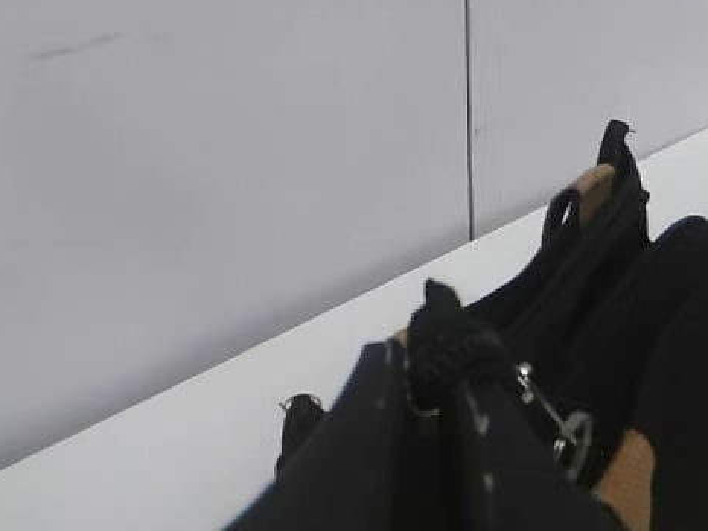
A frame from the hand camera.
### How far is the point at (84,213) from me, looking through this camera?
about 0.445 m

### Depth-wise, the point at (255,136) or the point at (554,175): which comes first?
the point at (255,136)

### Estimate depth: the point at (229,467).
about 0.457 m

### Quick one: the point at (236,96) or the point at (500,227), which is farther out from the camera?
the point at (500,227)

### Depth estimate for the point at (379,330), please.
about 0.539 m

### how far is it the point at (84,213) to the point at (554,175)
about 0.399 m

